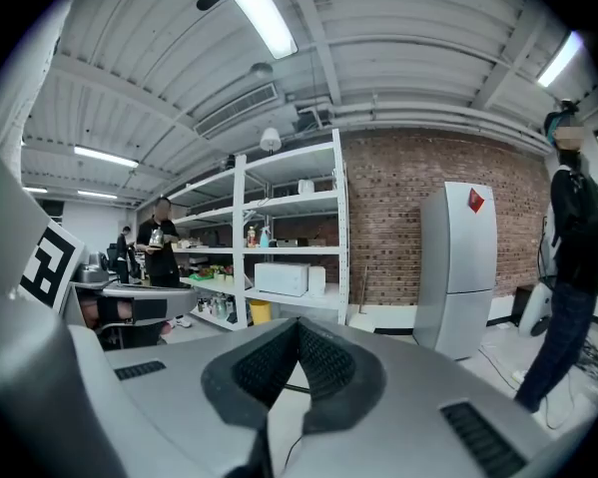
What is the distance between the camera and the spot at pixel (287, 123)? Tell me briefly. Approximately 1.6 m.
Using depth, how far is the spot at pixel (287, 123) from the spot at pixel (410, 237)? Tell me briefly. 2.0 m
nearer the camera? the spot at pixel (428, 177) or the spot at pixel (207, 222)
Tell me briefly. Pretty sure it's the spot at pixel (428, 177).
Does the gap between the lens and the spot at pixel (411, 278) exceed 3 m? No.
Checking: how far is the spot at pixel (363, 252) from my camera right now? Tell me briefly. It's roughly 1.6 m from the lens.
Find the distance between the spot at pixel (378, 164) and the camera. Tell me briefly. Its depth is about 1.6 m.
Tell me the distance from the viewpoint to the spot at pixel (410, 237). Tell me briefly. The camera is 1.4 m from the spot at pixel (410, 237).
